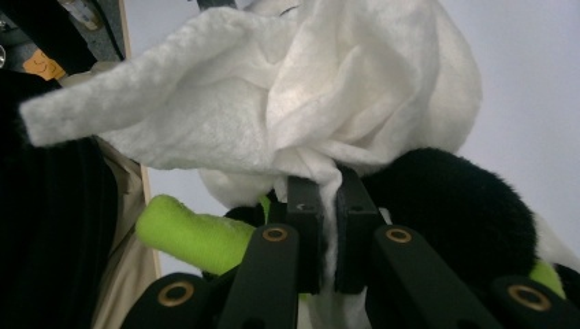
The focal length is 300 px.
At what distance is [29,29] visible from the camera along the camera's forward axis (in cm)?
43.5

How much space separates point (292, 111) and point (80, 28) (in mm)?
1349

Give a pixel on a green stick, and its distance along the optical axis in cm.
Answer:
[196,236], 9.3 cm

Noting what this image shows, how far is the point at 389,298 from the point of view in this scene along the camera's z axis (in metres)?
0.06

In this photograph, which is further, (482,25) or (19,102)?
(19,102)

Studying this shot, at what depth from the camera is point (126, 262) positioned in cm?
31.6

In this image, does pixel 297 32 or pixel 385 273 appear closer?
pixel 385 273

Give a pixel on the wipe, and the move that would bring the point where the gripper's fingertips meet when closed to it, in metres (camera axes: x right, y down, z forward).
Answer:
(308, 117), offset (-0.003, -0.021, -0.023)

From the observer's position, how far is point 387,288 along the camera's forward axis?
6.2 centimetres

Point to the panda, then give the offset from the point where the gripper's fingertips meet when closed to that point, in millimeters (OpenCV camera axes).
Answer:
(452, 206), offset (41, 6, -22)

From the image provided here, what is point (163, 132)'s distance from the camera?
0.303 feet

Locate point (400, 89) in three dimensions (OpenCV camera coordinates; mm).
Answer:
(33, -22, 89)

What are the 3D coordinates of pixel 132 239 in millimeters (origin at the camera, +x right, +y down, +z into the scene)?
(-176, 83, 331)

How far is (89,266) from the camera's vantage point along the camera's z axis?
0.30 m

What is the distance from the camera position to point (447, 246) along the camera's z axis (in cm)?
8.8

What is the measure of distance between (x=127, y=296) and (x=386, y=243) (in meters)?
0.33

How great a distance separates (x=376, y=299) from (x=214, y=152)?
0.206ft

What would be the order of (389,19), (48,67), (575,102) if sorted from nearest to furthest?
(389,19), (575,102), (48,67)

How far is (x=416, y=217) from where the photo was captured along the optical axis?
93 mm

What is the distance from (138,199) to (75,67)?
0.34 metres
